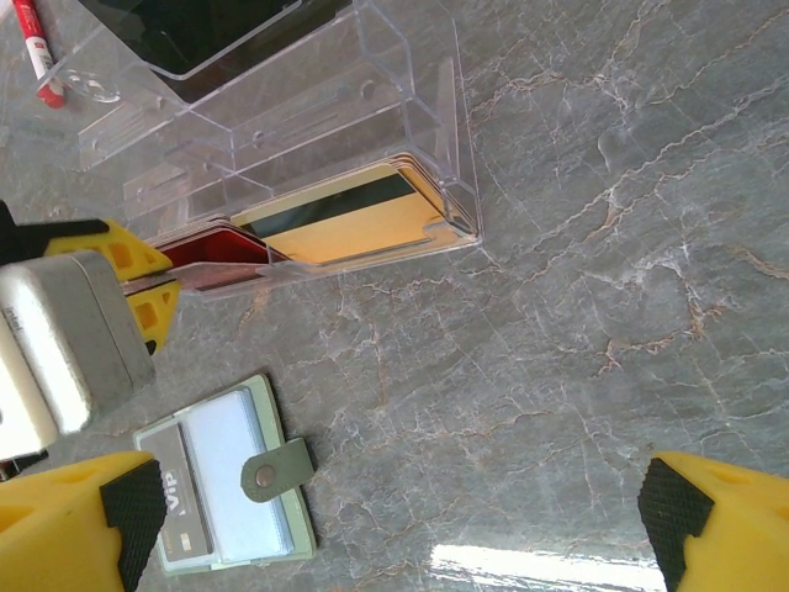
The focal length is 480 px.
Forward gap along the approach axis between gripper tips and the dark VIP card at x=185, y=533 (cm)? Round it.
approx. 15 cm
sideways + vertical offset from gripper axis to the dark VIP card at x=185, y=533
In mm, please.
left 143 mm, then down 211 mm
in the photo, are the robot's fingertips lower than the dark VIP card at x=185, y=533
no
